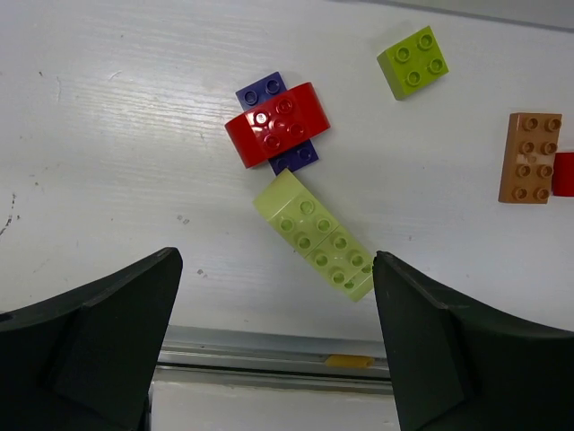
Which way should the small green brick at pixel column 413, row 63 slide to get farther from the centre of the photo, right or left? Right.
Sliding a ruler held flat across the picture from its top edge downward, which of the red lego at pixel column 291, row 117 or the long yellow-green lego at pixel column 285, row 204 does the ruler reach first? The red lego.
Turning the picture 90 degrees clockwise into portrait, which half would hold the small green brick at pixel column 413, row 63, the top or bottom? Bottom.
